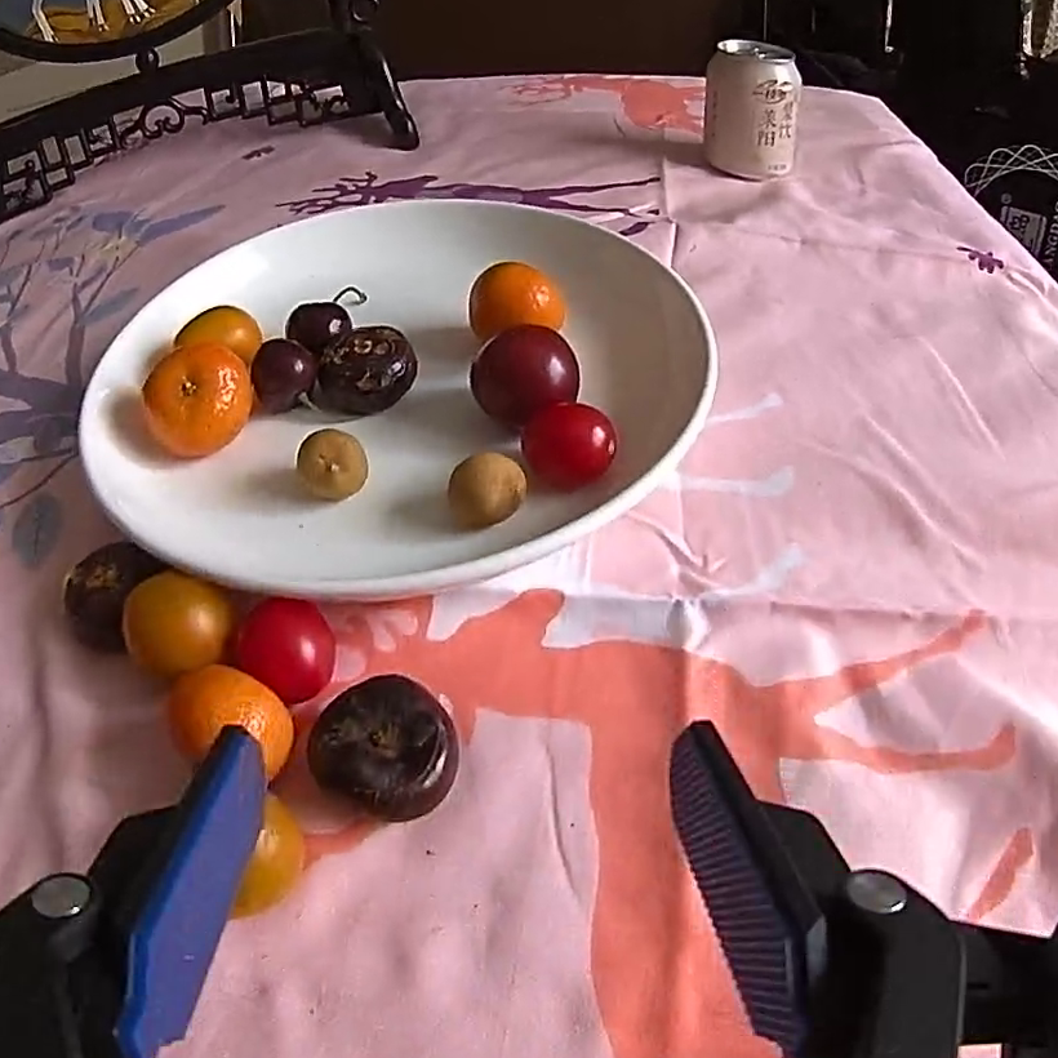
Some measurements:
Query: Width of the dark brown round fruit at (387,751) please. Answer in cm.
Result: About 4.0 centimetres.
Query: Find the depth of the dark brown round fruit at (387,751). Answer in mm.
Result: About 202 millimetres.
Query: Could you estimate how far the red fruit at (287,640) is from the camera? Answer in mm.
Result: I'd say 225 millimetres.
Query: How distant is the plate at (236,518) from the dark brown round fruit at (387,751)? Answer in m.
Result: I get 0.120 metres.
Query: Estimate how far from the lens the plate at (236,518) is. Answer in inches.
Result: The depth is 11.1 inches.
